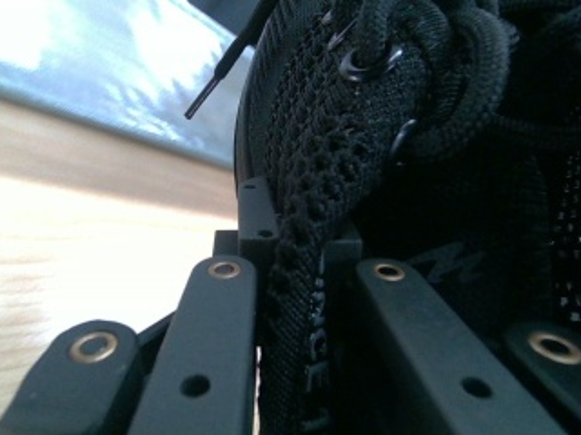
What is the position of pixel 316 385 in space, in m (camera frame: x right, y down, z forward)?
(0.005, 0.033, 0.078)

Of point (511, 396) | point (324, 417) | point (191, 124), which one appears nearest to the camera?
point (511, 396)

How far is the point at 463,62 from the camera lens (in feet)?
0.278

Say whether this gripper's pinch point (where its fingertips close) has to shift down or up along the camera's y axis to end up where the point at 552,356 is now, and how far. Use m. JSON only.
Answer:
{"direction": "down", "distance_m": 0.018}

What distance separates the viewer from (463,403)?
0.051 metres

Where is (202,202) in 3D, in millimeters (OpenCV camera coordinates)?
(-67, -12, 293)

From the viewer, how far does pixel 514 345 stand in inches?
2.48

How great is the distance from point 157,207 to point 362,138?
0.198 m

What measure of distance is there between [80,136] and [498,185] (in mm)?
228

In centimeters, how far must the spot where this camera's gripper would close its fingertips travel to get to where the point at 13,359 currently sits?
12.6

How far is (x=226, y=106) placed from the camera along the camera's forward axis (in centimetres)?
41.0

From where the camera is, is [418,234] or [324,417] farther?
[418,234]

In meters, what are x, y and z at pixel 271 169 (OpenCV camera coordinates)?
(-0.006, -0.013, 0.109)

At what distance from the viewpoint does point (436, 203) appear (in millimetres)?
98

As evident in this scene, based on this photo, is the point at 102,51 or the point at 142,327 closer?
the point at 142,327

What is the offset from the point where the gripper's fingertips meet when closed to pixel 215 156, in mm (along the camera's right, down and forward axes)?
(-66, -55, 227)

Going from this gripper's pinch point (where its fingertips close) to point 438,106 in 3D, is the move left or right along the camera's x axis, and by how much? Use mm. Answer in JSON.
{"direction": "right", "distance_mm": 30}

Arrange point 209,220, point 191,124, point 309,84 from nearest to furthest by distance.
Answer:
point 309,84 < point 209,220 < point 191,124

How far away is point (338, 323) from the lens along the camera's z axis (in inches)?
3.32

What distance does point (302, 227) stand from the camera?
0.080m

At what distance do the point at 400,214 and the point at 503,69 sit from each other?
38mm

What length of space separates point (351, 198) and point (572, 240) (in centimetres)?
5.6

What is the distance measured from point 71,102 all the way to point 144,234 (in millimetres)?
99

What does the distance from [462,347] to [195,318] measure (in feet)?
0.134

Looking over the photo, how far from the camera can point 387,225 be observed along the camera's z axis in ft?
0.342

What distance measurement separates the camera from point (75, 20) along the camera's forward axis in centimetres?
28.7

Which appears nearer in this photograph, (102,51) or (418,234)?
(418,234)
